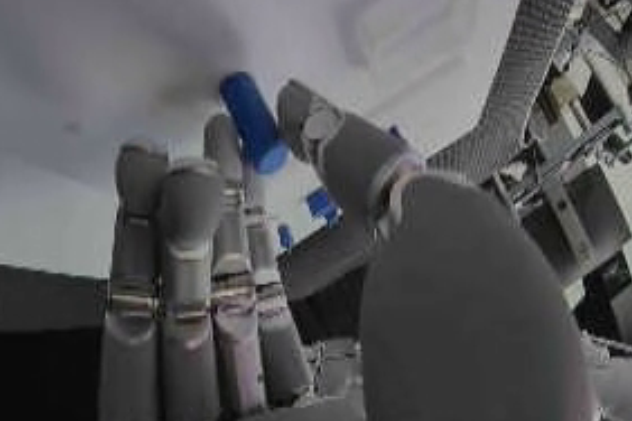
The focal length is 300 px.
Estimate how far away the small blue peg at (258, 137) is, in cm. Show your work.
Actual span ≈ 4.1 cm
Edges: (234, 75), (272, 171)
Apparent span = √((272 - 234)² + (171 - 75)²) = 103 px
Depth = focal length × actual span / apparent span = 300 × 4.1 / 103 = 11.9 cm
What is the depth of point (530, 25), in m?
0.208
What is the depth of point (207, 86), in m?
0.132
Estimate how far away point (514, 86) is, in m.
0.301
